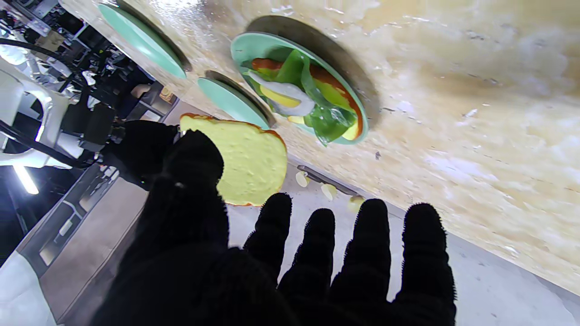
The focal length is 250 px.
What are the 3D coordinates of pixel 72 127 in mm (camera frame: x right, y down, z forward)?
(-202, -37, 229)

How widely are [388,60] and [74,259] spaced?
3.427 ft

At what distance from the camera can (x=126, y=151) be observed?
294mm

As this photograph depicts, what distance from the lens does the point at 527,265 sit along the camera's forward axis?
38.7 centimetres

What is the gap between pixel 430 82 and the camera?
7.19 inches

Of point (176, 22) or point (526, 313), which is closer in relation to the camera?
point (176, 22)

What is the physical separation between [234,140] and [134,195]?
0.724 meters

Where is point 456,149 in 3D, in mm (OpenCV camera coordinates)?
(161, -16, 235)

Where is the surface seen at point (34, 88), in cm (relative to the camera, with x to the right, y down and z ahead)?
(-24.2, -7.4, 23.2)

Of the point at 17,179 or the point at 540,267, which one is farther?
the point at 17,179

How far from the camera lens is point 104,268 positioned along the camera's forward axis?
76.0cm

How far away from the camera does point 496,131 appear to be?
0.610ft

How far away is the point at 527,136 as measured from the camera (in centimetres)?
17.3

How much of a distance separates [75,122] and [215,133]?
0.421 feet

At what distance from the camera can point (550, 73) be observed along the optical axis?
12.9 centimetres

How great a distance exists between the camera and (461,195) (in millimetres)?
313

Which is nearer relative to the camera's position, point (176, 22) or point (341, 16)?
point (341, 16)

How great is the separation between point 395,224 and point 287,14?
511 mm

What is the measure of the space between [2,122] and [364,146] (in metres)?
0.381

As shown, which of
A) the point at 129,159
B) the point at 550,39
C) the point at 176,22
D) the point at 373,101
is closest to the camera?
the point at 550,39

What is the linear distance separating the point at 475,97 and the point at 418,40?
0.058 m

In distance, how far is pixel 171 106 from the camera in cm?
93.5

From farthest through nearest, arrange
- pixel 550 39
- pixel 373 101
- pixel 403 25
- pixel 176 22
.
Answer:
pixel 176 22 > pixel 373 101 > pixel 403 25 > pixel 550 39
